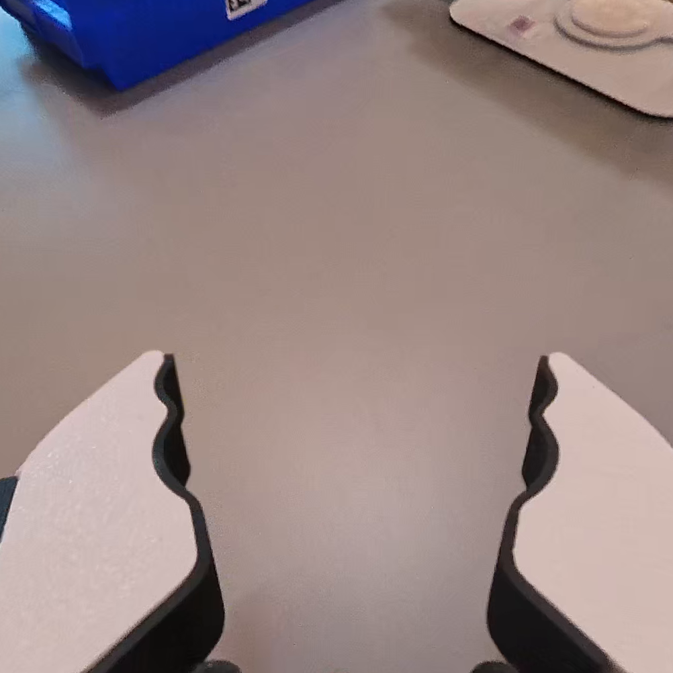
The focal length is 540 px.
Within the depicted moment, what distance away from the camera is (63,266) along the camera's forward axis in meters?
0.334

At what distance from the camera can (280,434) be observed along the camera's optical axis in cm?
25.5

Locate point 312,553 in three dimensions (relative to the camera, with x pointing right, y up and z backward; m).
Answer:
(-0.009, -0.092, -0.220)

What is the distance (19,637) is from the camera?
0.062 m

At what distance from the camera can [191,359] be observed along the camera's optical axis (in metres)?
0.286

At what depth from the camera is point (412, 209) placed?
13.53 inches

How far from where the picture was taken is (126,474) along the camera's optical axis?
8.7cm

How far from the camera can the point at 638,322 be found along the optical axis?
10.99 inches

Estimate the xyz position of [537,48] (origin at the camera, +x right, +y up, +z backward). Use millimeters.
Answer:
(159, 221, -437)

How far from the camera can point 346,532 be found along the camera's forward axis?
0.735 ft

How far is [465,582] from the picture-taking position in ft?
0.682

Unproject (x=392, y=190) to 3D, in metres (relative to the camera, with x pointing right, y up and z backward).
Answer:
(0.038, 0.091, -0.356)
